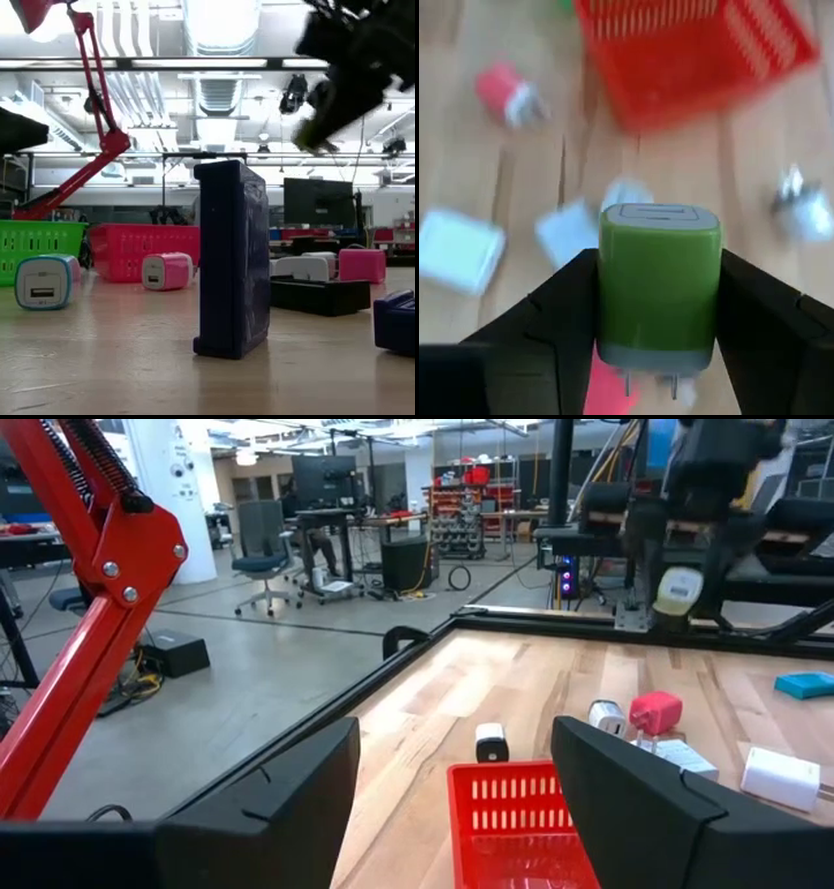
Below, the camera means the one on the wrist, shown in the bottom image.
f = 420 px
- Is the red bin near column 519, row 811 less than 0.4 metres away from the gripper tips or not? Answer yes or no.
- yes
